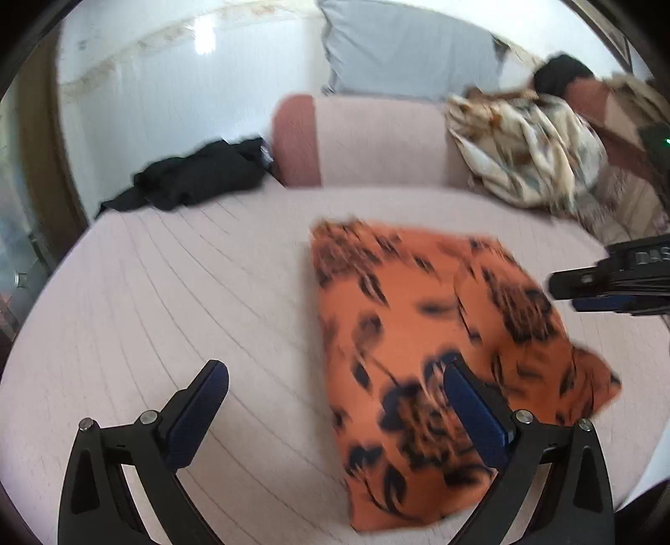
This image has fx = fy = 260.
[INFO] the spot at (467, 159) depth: 48.4 cm
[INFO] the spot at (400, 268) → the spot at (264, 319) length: 12.9 cm
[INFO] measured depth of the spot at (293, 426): 16.0 cm
